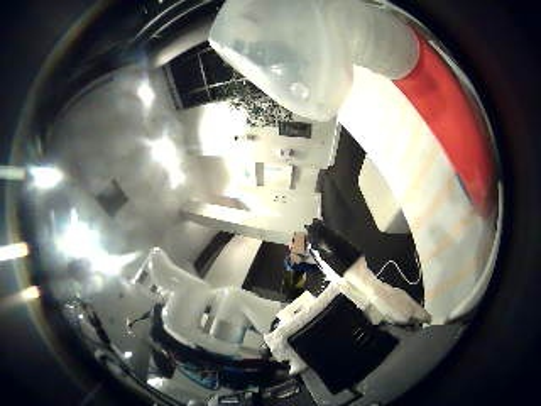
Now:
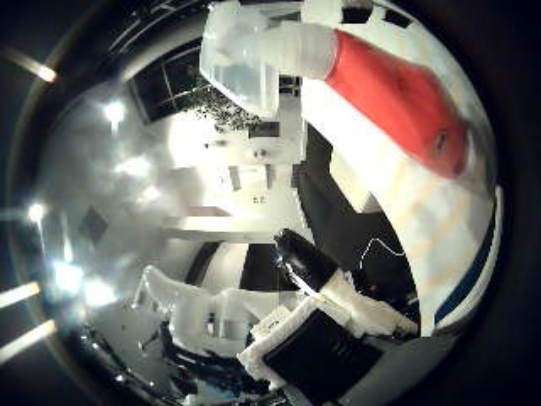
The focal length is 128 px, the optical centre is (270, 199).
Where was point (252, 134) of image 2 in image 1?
[283, 132]
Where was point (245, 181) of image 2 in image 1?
[269, 179]
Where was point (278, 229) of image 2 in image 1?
[294, 230]
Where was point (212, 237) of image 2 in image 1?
[228, 227]
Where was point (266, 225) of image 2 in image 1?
[283, 225]
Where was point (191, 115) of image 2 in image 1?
[224, 106]
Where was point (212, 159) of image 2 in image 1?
[239, 152]
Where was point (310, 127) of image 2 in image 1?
[343, 133]
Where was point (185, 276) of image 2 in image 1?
[194, 259]
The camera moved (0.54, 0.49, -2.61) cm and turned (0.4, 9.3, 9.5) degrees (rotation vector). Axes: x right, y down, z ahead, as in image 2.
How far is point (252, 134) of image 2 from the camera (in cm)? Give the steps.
Match in image 1: (283, 132)
Lens distortion: small
Corrected for the turn = (283, 132) rotated by (-0.4, -9.3, -9.5) degrees = (251, 133)
Shift in x = 251 - 252 = -1 px, too small to triangulate
Depth by eye ~ 250.4 cm
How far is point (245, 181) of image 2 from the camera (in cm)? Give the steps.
Match in image 1: (269, 179)
Lens distortion: small
Corrected for the turn = (269, 179) rotated by (-0.4, -9.3, -9.5) degrees = (245, 182)
Shift in y = 182 - 181 = 1 px, too small to triangulate
Depth by eye ~ 338.0 cm
